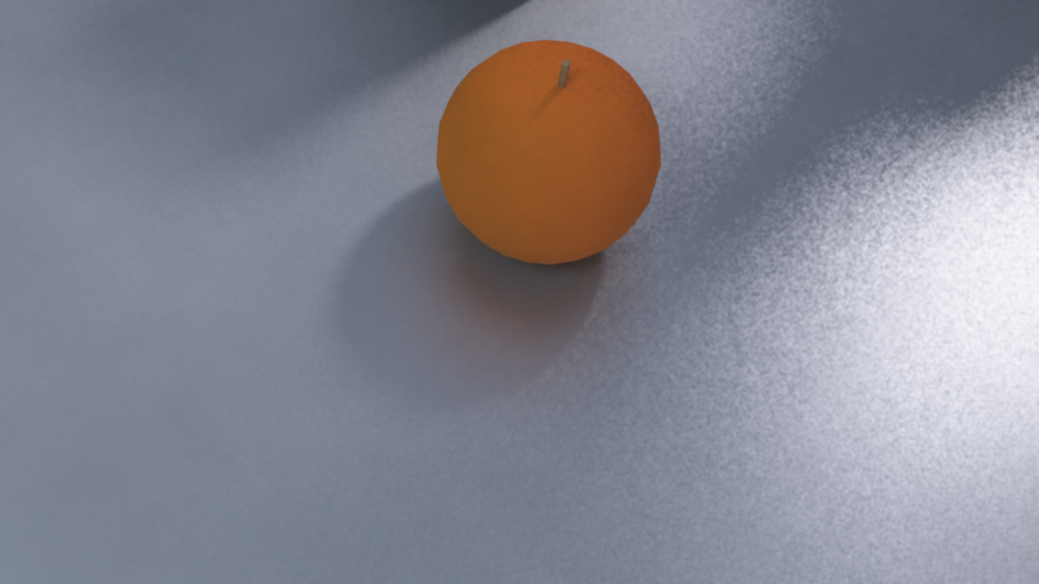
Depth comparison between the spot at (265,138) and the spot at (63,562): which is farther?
The spot at (265,138)
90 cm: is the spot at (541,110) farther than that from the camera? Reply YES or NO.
NO
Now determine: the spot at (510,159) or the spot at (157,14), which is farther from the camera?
The spot at (157,14)
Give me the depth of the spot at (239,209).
About 50.3 cm
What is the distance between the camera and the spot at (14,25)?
About 53.4 cm
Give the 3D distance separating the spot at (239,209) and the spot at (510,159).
About 9.9 cm
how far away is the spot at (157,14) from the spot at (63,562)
About 20.2 cm
